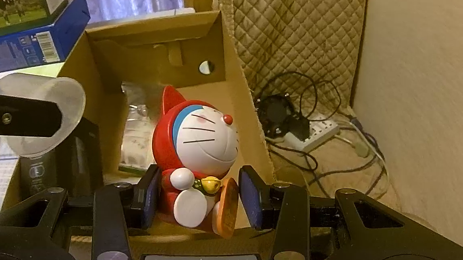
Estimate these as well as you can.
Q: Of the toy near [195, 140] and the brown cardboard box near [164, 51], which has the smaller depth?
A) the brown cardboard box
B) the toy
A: B) the toy
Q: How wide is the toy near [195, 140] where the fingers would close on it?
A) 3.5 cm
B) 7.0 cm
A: A) 3.5 cm
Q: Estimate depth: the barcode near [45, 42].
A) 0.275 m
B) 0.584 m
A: B) 0.584 m
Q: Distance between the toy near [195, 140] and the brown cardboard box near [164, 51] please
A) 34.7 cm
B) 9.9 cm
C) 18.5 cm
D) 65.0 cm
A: A) 34.7 cm
